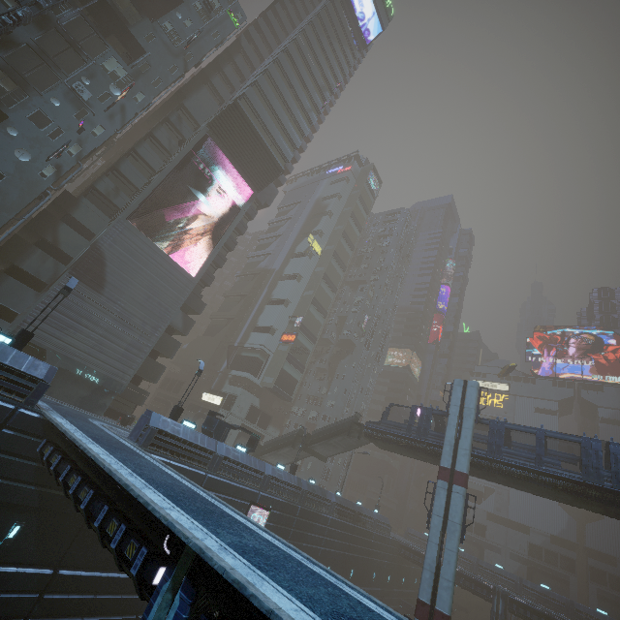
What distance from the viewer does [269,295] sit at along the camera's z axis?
59.9 metres

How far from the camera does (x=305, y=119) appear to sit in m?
43.5

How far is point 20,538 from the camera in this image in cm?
1446

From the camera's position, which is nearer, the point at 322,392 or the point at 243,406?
the point at 243,406

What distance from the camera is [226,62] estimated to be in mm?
40250

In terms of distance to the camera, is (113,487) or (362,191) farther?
(362,191)

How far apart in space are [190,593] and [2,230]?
133 feet

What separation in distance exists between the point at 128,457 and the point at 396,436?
24.7 metres

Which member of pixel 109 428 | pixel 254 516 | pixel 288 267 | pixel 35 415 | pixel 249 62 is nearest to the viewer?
pixel 35 415

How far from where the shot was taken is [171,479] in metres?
12.5

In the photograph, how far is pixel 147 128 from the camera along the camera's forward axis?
43.4 m

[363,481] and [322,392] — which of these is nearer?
[322,392]

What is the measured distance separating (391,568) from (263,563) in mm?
50166

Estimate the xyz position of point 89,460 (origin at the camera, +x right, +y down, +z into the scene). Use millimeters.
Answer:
(-7970, 5448, 11211)

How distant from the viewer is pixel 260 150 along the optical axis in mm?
37438

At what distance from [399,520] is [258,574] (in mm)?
86855

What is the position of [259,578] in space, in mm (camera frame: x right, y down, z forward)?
(-993, 5247, 6051)

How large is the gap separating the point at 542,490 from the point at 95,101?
49.8m

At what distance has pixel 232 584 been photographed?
5.51 meters

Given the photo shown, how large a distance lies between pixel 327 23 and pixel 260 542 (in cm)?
6383

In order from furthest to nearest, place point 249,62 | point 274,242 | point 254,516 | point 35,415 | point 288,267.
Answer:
point 274,242 → point 288,267 → point 249,62 → point 254,516 → point 35,415

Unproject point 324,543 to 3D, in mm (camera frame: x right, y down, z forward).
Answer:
(1453, 24197, 32062)

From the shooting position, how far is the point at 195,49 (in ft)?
116
